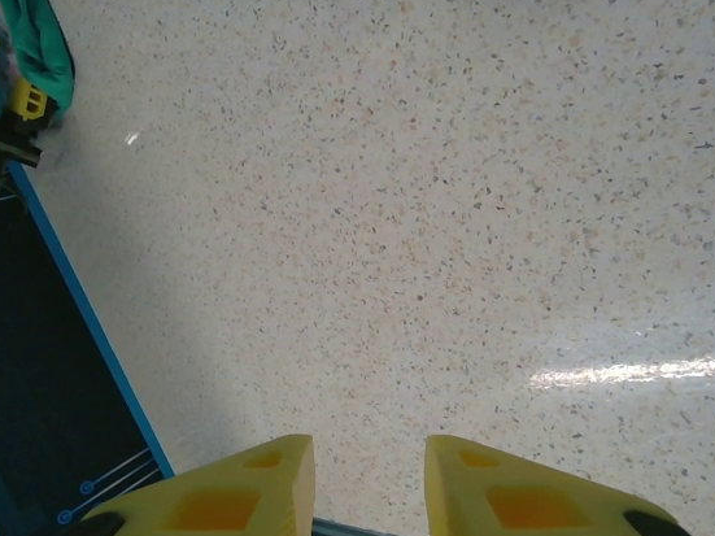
Input: How far from the point at (357, 502) is the point at (536, 162) in centimetres?
Output: 32.6
Input: closer to camera: the point at (210, 30) or the point at (9, 531)?
Output: point at (210, 30)
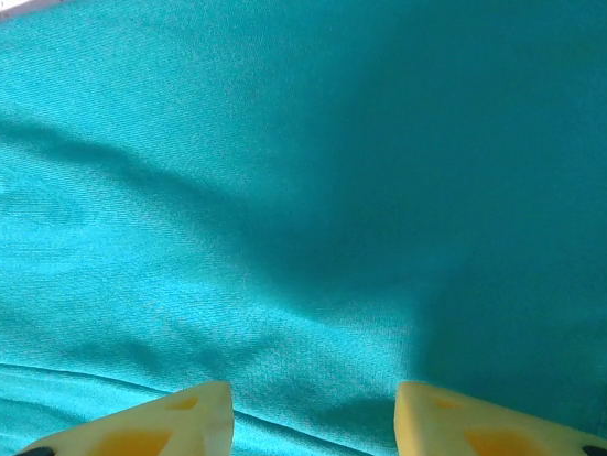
Input: How far from the point at (213, 72) is the point at (268, 452) in centimetres?
Output: 11.2
Input: closer to camera: the point at (149, 2) or the point at (77, 376)?
Output: point at (149, 2)
